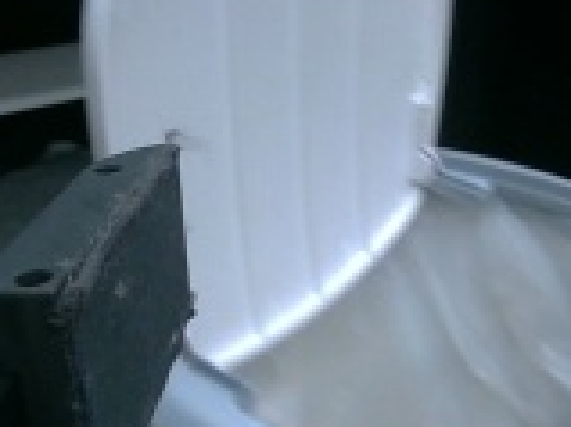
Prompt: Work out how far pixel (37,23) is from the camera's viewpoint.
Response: Around 79.8 inches

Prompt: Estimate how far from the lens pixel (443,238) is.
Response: Around 13.0 inches

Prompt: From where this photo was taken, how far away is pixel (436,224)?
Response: Around 12.9 inches

